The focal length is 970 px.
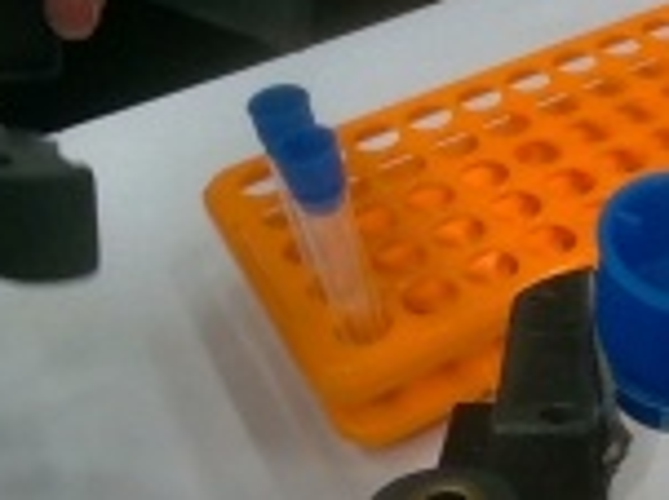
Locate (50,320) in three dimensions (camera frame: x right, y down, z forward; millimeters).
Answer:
(-106, 28, 409)

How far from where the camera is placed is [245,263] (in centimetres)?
34.3

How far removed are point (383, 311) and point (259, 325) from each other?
0.093 meters

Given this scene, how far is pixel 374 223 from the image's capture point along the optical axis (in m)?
0.346

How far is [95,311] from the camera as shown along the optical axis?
408 mm

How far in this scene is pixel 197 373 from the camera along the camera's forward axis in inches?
14.54

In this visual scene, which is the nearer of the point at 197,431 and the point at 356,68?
the point at 197,431

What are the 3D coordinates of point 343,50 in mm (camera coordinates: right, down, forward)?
(7, -105, 530)

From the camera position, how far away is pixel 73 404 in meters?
0.371

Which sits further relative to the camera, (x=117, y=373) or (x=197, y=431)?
(x=117, y=373)

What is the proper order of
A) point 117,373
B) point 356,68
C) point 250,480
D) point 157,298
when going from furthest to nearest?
1. point 356,68
2. point 157,298
3. point 117,373
4. point 250,480

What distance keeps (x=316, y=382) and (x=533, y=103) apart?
14.9cm

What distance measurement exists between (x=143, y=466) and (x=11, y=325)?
10.3 centimetres

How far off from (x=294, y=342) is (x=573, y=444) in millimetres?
239

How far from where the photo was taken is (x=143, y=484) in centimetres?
33.6

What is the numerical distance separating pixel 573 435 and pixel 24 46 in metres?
0.214

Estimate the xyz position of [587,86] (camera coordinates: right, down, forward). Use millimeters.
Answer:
(100, -66, 375)

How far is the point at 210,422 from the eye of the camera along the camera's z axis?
0.349m

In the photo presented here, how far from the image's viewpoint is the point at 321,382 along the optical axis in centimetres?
29.1

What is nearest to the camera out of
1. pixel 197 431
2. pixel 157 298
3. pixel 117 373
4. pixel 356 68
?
pixel 197 431

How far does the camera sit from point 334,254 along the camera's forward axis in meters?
0.273

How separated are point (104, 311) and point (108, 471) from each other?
81mm
